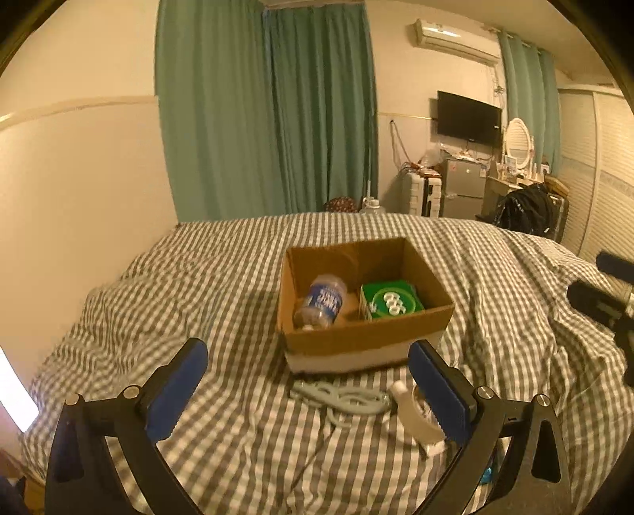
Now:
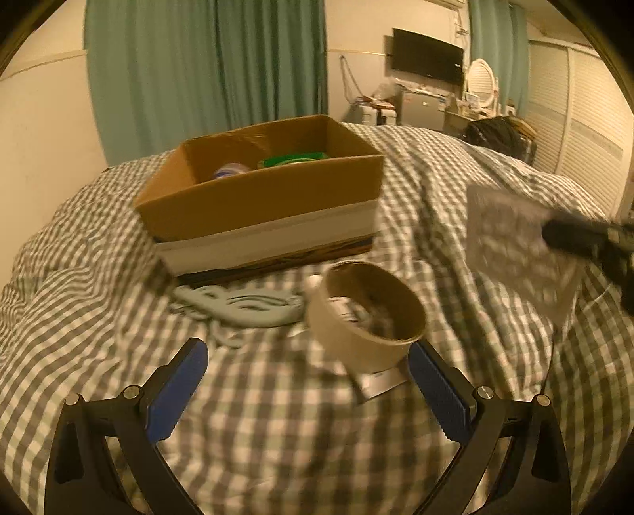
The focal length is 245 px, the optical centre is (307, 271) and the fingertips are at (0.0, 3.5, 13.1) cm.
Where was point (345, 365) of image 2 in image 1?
[416, 439]
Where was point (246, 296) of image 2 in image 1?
[350, 393]
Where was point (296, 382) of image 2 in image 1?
[389, 450]
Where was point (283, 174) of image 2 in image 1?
[392, 325]
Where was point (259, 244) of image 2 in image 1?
[363, 360]
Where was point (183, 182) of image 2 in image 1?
[292, 296]
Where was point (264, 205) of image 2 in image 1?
[374, 341]
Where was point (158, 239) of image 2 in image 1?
[292, 355]
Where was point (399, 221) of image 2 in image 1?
[452, 332]
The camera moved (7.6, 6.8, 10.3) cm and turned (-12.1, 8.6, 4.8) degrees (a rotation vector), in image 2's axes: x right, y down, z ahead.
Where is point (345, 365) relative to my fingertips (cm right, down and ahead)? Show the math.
Same point in image 1: (416, 439)
Lens distortion: too large to triangulate
Depth ~ 14.4 cm
Right of the camera ~ 2.3 cm
Down from the camera ~ 5.9 cm
Offset = (right, down, depth) - fingertips = (2.3, 5.9, 14.4) - (0.0, 3.5, 13.1) = (2.3, 2.4, 1.3) cm
Is that point where the fingertips would close? no
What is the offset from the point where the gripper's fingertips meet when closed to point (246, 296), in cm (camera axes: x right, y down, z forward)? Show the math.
Same point in image 1: (350, 393)
Lens distortion: too large to triangulate
Depth ~ 21.7 cm
Right of the camera ~ -5.6 cm
Down from the camera ~ 2.3 cm
Offset = (right, down, depth) - fingertips = (-5.6, 2.3, 21.7) - (0.0, 3.5, 13.1) = (-5.6, -1.2, 8.6) cm
Is that point where the fingertips would close? no
